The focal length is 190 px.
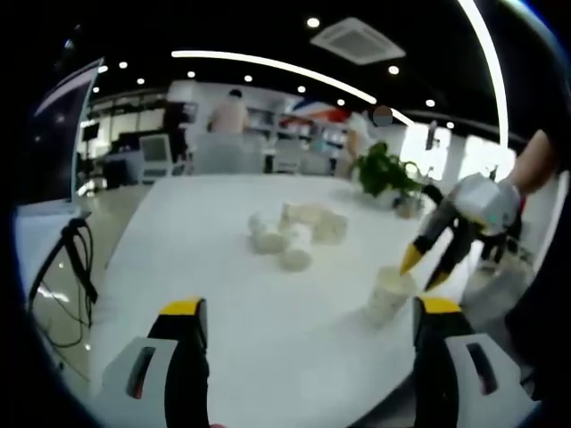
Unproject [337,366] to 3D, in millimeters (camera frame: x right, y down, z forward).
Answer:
(43, 194, 194)

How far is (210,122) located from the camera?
2038mm

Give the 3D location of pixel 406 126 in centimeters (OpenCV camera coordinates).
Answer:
(317.6, -292.2, 482.5)

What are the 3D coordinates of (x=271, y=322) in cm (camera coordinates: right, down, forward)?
(-5.0, 15.4, 25.2)

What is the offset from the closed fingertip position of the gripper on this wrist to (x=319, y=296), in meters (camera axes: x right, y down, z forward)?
(0.029, 0.087, 0.195)

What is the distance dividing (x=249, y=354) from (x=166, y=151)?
80.62 inches

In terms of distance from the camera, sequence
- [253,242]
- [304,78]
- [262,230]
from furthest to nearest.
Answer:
[304,78], [253,242], [262,230]

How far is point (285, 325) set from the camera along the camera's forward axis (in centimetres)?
25.1

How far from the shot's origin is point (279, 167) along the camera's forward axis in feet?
9.665

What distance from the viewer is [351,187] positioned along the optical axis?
127.1cm

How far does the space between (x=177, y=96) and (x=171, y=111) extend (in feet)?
7.757

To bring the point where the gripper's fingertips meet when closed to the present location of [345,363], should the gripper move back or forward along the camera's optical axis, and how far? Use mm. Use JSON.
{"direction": "forward", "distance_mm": 74}

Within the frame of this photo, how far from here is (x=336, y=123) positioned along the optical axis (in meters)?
5.515

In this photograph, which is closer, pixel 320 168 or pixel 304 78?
pixel 320 168

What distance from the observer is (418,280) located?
391 mm

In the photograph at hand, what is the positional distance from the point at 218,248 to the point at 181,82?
208.68 inches

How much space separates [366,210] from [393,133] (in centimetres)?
587.1

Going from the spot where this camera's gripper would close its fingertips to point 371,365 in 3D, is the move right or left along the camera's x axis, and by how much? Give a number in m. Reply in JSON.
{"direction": "right", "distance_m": 0.095}

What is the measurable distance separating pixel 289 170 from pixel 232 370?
302.2cm

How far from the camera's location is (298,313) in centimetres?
27.6

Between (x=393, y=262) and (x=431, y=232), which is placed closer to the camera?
(x=431, y=232)

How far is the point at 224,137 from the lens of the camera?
3.411ft

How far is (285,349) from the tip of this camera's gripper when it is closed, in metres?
0.154

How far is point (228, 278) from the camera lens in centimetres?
31.9

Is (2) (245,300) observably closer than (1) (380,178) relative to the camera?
Yes

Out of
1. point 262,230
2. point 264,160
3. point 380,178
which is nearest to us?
point 262,230

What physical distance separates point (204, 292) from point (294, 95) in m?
5.774
